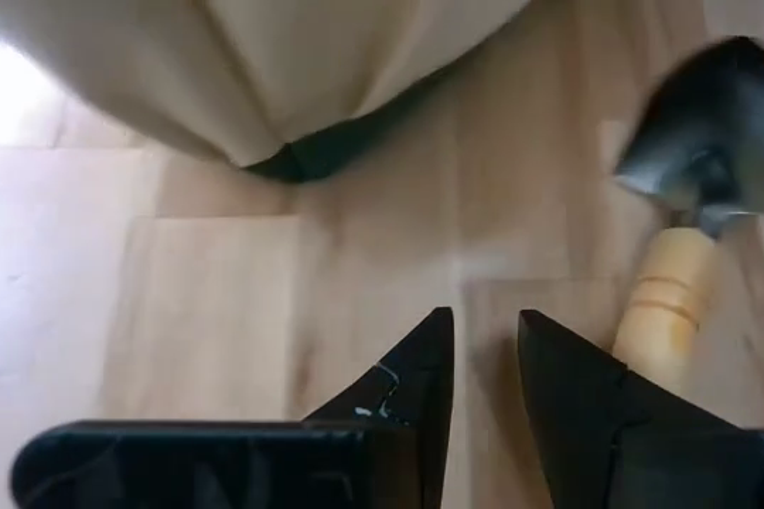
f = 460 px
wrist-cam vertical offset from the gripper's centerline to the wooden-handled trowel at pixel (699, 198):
up: 0.028 m
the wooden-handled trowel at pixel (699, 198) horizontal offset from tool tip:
right: 0.060 m
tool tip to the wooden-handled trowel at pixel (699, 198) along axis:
0.028 m
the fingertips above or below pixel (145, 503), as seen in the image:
above
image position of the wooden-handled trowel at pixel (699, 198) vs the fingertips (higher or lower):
higher
